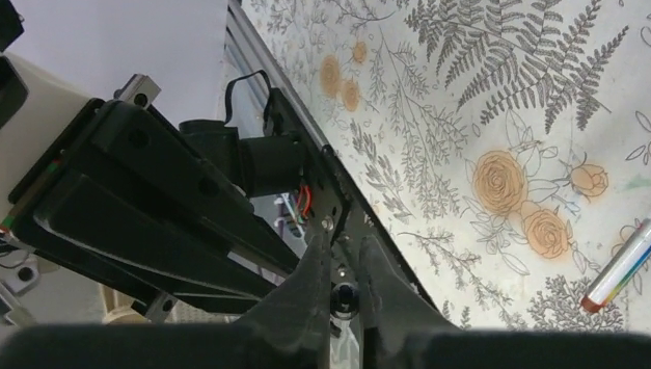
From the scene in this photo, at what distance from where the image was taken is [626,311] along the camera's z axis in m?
0.205

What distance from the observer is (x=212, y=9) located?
0.656m

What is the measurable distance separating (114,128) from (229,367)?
15.5 centimetres

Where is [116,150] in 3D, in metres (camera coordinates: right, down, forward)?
(-0.075, -0.012, 0.166)

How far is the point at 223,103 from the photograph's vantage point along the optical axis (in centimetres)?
72.9

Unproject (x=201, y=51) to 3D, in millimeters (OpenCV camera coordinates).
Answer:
(-187, -202, 695)

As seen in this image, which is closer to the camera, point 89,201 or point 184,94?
point 89,201

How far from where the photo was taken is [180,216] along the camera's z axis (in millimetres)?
184

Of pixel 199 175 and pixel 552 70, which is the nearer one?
pixel 199 175

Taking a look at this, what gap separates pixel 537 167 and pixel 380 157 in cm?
14.9

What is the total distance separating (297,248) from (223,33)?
1.170ft

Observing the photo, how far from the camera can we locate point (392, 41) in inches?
13.26

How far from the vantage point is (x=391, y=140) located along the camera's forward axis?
0.354 meters

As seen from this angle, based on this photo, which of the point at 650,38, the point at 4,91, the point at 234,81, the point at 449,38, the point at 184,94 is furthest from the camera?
the point at 184,94

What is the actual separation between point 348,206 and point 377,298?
335mm

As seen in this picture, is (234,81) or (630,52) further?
(234,81)

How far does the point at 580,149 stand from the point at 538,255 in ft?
0.213

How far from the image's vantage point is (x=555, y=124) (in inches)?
8.92

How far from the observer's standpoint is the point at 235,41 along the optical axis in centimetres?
65.7

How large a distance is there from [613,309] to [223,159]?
1.061 feet

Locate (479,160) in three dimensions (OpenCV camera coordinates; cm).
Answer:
(9.6, -1.5, 27.6)

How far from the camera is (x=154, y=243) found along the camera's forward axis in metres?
0.175

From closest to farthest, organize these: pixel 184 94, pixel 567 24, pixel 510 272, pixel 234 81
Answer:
pixel 567 24
pixel 510 272
pixel 234 81
pixel 184 94
